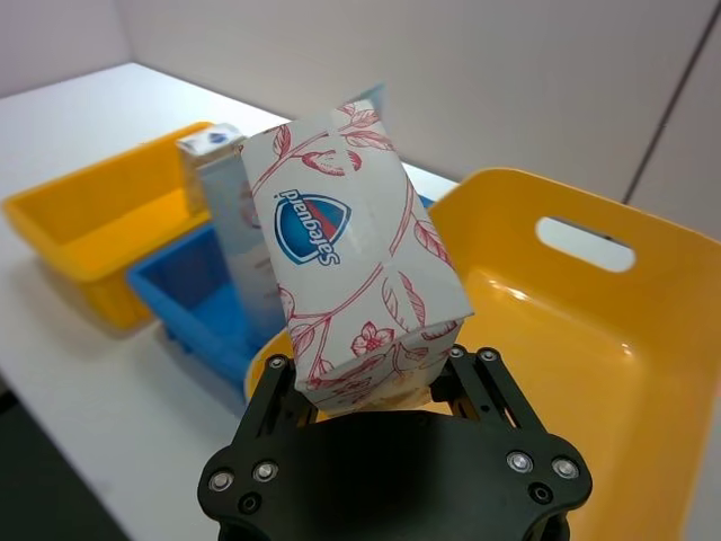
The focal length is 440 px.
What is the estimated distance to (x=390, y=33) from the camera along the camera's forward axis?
53.3cm

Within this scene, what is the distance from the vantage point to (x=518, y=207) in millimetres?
378

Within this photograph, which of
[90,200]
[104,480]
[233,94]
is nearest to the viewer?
[104,480]

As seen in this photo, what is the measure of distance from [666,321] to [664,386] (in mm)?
50

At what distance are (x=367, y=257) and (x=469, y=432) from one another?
54 millimetres

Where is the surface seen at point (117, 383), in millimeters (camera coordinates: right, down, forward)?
(-203, 96, 365)

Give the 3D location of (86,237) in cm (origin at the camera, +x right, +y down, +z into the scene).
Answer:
(-30.5, -3.4, 48.4)

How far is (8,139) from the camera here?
0.662 metres

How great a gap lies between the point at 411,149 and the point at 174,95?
47.5cm

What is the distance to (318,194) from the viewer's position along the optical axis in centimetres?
12.4

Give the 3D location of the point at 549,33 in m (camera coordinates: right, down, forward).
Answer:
(0.180, -0.227, 0.423)

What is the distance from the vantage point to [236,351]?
309 millimetres

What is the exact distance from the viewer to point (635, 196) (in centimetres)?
45.4

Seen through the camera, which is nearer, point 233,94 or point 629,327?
point 629,327

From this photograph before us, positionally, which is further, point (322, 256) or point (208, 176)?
point (208, 176)

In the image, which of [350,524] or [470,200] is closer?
[350,524]

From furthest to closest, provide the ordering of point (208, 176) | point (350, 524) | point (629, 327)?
point (629, 327) → point (208, 176) → point (350, 524)

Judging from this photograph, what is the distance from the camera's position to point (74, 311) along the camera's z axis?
0.421m

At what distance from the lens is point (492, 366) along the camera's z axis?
146 mm

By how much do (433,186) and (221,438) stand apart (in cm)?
39.9

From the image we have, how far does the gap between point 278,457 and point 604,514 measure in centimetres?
25.1

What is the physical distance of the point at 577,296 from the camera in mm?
383

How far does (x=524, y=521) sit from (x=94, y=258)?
1.619 feet
